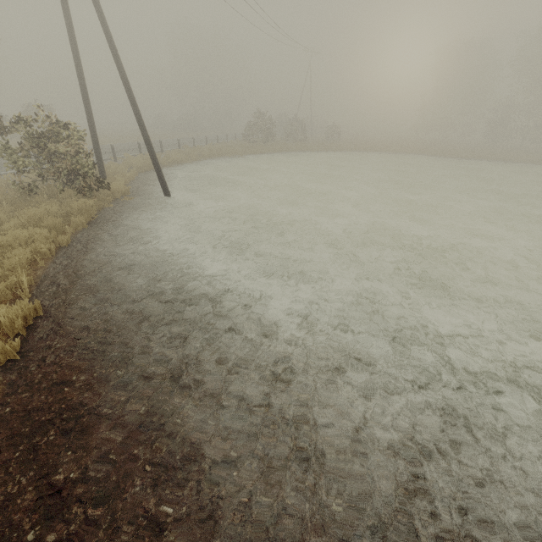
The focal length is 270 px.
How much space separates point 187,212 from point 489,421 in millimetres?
10177

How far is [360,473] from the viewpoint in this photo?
2.90m

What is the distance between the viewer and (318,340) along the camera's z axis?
15.3ft

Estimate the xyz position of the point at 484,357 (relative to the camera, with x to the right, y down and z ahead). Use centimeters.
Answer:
(360, 146, 456)

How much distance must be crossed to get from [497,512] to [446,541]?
0.68 meters

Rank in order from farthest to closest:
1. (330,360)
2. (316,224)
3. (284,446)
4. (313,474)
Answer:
1. (316,224)
2. (330,360)
3. (284,446)
4. (313,474)

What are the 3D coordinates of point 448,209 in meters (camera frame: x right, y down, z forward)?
(8.34, -2.89, 12.73)

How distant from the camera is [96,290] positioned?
5.62 metres

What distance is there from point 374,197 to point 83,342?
45.2ft

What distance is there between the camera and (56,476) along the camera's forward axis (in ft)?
8.95

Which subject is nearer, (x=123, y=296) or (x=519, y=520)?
(x=519, y=520)

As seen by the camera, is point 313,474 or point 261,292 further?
point 261,292

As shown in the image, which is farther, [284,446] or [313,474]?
[284,446]

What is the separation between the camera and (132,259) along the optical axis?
688 cm

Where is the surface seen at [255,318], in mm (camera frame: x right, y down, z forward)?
(-296, 887, 5113)

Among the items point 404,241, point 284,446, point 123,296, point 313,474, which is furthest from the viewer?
point 404,241

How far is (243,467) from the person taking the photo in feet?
9.48

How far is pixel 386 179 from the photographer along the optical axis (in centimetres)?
1838
